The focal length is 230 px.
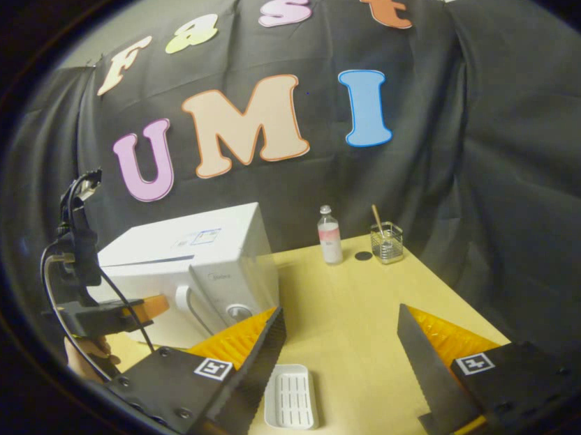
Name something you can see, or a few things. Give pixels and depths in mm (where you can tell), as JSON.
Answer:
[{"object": "white ridged tray", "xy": [290, 397]}, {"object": "small black disc", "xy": [363, 256], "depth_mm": 657}, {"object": "stick", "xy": [376, 215], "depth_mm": 650}, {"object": "small bottle", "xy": [329, 235], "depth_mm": 625}, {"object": "microwave", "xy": [197, 254], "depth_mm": 325}]

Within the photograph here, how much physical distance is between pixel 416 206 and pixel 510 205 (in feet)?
1.179

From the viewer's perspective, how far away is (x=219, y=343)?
9.4 centimetres

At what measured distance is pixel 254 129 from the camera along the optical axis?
0.625 meters

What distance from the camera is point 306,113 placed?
61.1cm

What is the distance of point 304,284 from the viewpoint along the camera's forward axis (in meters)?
0.589

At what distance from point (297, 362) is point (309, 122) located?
69.6 cm

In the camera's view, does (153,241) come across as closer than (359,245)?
Yes

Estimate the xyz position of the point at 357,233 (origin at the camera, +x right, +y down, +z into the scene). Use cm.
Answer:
(23.8, 6.5, 77.3)

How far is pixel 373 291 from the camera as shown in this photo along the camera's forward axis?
1.617 ft

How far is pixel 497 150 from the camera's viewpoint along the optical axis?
46.1 centimetres

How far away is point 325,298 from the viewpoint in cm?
50.9

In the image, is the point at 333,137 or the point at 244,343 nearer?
the point at 244,343

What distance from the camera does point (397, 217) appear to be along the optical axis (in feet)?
2.438

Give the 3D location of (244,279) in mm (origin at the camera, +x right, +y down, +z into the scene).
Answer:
(-72, 102, 315)

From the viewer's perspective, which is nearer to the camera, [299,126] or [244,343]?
[244,343]

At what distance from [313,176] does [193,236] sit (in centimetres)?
43.1

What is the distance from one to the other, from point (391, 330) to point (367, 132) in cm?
63.6
